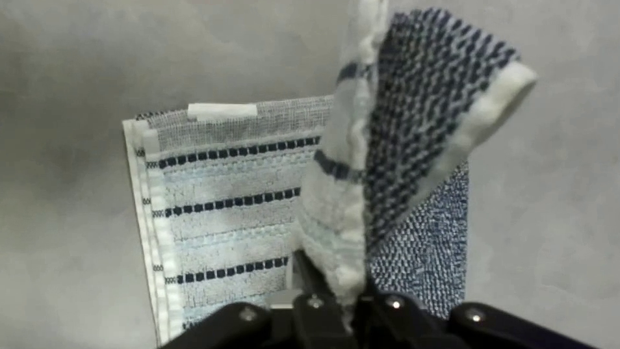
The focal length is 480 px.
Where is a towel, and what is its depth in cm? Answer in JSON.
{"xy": [435, 82], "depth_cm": 12.4}
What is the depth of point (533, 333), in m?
0.113
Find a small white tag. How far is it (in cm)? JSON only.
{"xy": [201, 111], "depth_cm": 27.3}
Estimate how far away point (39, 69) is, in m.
0.252
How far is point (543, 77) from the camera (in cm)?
34.2
